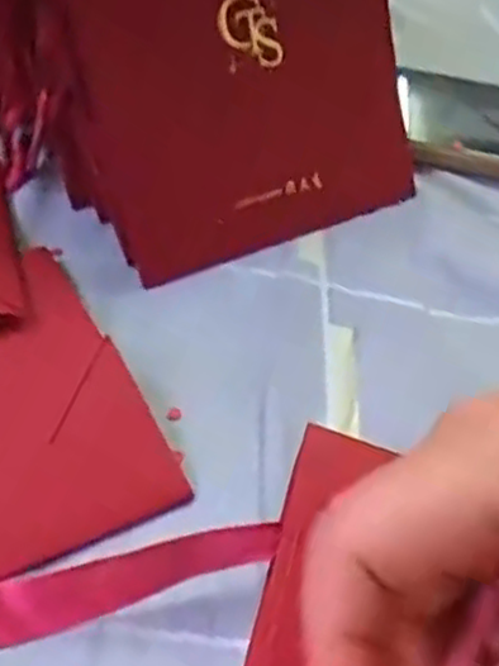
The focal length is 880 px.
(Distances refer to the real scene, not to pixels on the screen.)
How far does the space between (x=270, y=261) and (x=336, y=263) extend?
0.093 ft

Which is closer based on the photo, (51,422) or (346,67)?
(51,422)

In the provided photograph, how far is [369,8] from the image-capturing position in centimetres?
37.5

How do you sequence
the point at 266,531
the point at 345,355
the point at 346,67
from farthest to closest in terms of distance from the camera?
the point at 346,67 → the point at 345,355 → the point at 266,531

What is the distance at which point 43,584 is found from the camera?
0.251m

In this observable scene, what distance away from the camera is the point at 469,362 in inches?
13.75

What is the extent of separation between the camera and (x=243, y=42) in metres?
0.359

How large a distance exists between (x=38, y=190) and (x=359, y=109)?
14.9 cm

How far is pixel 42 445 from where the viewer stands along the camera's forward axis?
0.954 ft

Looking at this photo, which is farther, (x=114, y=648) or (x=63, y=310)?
(x=63, y=310)

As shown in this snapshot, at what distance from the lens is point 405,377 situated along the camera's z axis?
360 mm

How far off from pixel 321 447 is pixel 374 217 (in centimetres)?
16.4

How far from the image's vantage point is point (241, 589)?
0.859 feet

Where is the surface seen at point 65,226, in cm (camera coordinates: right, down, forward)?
(-8.1, -4.7, 38.8)

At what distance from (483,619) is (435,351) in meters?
0.182

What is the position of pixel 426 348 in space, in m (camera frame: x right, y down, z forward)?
(0.072, 0.006, 0.354)

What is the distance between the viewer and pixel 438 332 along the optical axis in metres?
0.353

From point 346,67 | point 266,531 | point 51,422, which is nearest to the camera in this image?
point 266,531

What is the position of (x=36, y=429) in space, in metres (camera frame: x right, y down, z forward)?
(-0.071, 0.032, 0.296)

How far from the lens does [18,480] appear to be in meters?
0.281

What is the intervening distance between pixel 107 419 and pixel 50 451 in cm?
2.1

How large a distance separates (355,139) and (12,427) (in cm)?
19.7

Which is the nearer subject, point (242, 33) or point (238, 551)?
point (238, 551)
